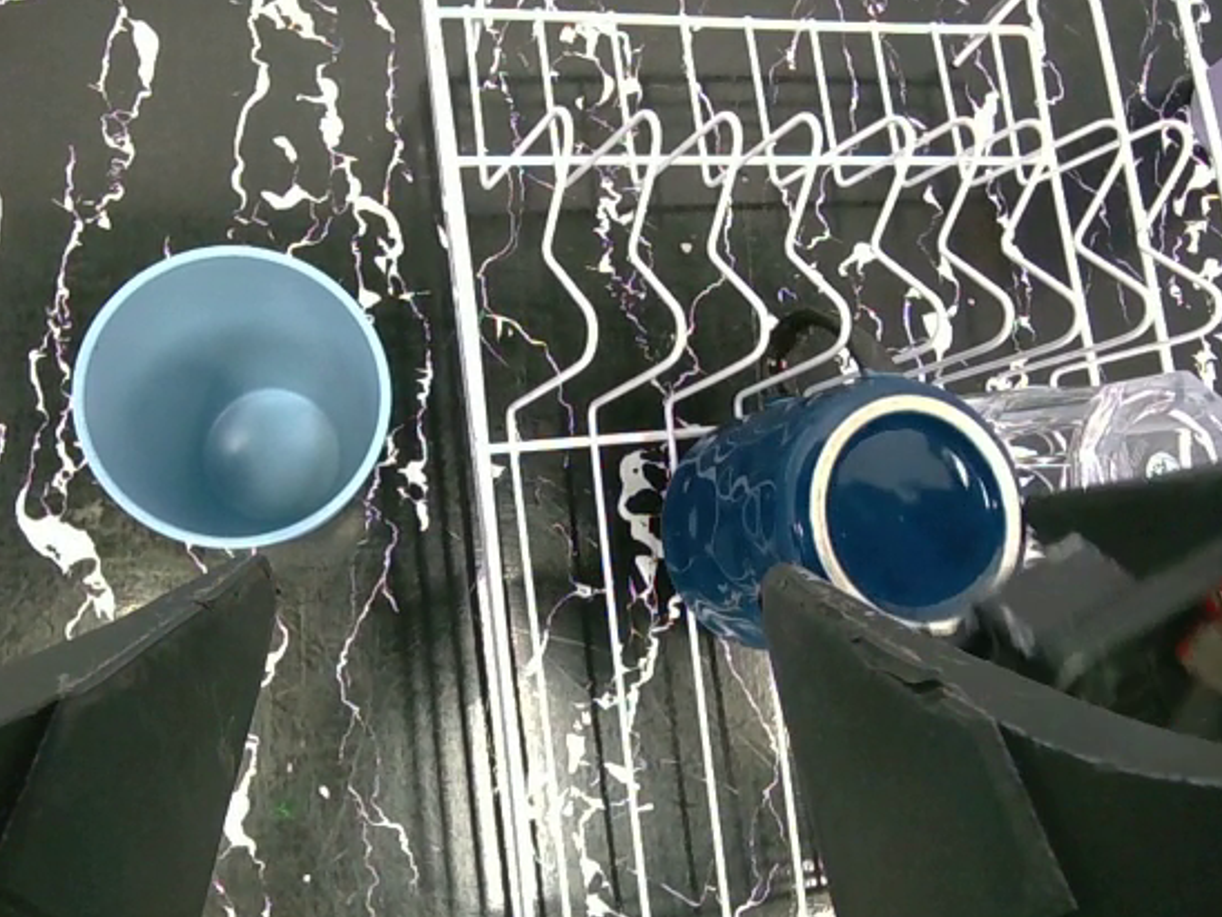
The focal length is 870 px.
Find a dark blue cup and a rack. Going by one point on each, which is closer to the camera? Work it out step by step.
Dark blue cup: at (873, 480), depth ≈ 25.0 cm
Rack: at (877, 155), depth ≈ 39.1 cm
Comparison: 25.0 < 39.1
Closer to the camera: dark blue cup
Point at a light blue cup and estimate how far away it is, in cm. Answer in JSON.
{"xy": [233, 373], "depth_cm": 29.9}
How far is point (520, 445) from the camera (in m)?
0.34
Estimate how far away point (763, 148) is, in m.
0.38
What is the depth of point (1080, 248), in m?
0.40
